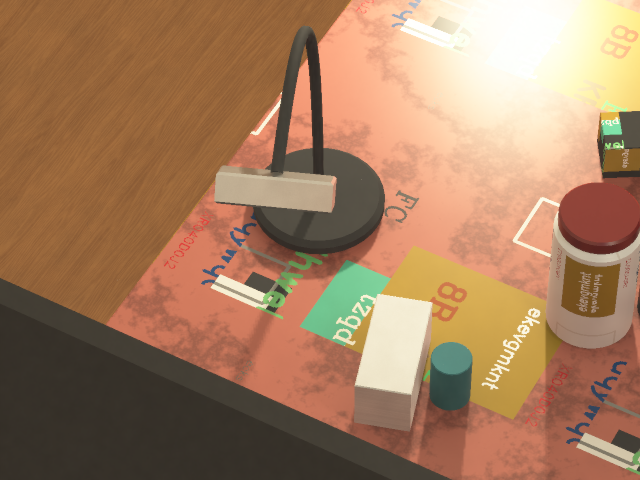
how far away is the jar at (x=594, y=265) from the camera in this shot
[meters] 2.4m
i need the depth for the cylinder at (x=450, y=376)
[meters] 2.4m
Determine the distance from the cylinder at (x=450, y=376) to the spot at (x=192, y=187). [meters] 1.4m
Estimate how far from the lens the block at (x=393, y=362) is. [meters] 2.4m
Estimate how far from the lens the spot at (x=376, y=402) is. [meters] 2.4m
Does the camera see the spot at (x=564, y=305) at a greater distance than the spot at (x=227, y=143)? True or false? False
Estimate, in the real 3D scene, the distance from the spot at (x=376, y=402) to the jar at (x=594, y=265). [meters] 0.2m
